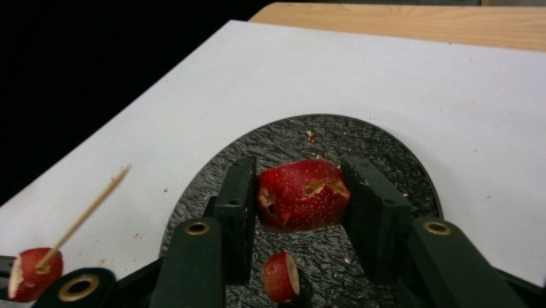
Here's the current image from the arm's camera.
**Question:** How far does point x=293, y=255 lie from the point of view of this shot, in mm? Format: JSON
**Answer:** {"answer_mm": 203}

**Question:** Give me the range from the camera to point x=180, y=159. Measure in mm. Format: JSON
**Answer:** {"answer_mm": 344}

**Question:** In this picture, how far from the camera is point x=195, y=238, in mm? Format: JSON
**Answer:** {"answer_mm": 62}

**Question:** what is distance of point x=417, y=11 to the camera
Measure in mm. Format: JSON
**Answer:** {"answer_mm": 364}

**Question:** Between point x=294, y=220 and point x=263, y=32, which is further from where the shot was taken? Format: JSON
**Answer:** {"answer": "point x=263, y=32"}

